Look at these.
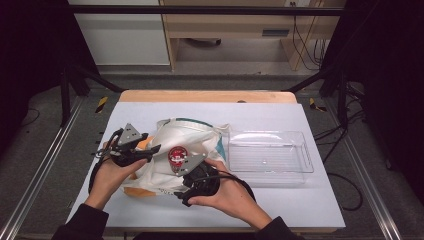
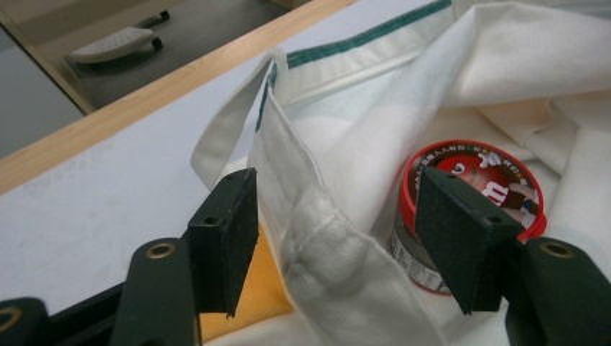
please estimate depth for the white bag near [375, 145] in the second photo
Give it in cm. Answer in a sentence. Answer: The camera's distance to the white bag near [375, 145] in the second photo comes out to 17.5cm.
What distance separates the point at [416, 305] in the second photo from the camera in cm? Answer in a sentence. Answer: The distance from the camera to the point at [416, 305] in the second photo is 8.4cm.
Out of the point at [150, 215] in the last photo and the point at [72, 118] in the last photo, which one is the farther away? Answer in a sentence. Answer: Of the pair the point at [150, 215] in the last photo and the point at [72, 118] in the last photo, the one farther out is the point at [72, 118] in the last photo.
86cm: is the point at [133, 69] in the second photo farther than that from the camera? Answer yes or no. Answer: yes
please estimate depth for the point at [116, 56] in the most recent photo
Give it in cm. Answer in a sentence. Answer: The camera's distance to the point at [116, 56] in the most recent photo comes out to 154.4cm.
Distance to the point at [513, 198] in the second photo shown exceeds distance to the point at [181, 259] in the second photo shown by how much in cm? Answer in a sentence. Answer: The distance from the camera to the point at [513, 198] in the second photo shown minus the distance to the point at [181, 259] in the second photo shown comes out to 8.1cm.
